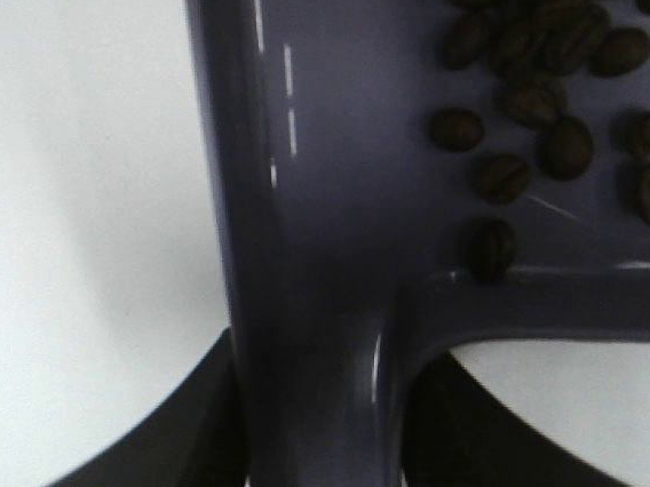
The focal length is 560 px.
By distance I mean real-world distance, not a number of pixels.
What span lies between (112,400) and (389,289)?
9.6 cm

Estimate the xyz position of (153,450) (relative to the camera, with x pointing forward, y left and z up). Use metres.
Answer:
(0.075, 0.022, -0.027)

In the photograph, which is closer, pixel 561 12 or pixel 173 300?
pixel 561 12

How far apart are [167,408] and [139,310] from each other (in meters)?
0.074

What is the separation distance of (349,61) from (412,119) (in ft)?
0.056

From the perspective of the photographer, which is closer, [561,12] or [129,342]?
[561,12]

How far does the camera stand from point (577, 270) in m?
0.117

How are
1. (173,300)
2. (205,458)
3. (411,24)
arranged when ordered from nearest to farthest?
(205,458), (411,24), (173,300)

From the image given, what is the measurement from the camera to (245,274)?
0.420ft

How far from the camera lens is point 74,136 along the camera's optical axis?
14.1 centimetres

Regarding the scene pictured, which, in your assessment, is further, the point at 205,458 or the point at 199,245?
the point at 199,245

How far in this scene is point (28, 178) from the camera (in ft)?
0.486

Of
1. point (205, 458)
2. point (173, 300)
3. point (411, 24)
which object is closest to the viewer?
point (205, 458)

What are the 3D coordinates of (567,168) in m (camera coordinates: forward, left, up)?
(0.110, -0.047, 0.015)

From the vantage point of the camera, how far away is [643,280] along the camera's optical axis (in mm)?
115

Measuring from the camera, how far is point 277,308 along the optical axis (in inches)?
5.08

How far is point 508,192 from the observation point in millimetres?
112

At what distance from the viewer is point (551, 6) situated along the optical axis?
0.333ft

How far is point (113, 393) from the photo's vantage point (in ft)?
0.552

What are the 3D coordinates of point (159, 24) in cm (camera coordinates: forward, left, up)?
(12.5, 3.7, 4.9)

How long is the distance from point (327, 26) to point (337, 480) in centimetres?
10.2

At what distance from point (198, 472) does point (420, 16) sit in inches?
3.40
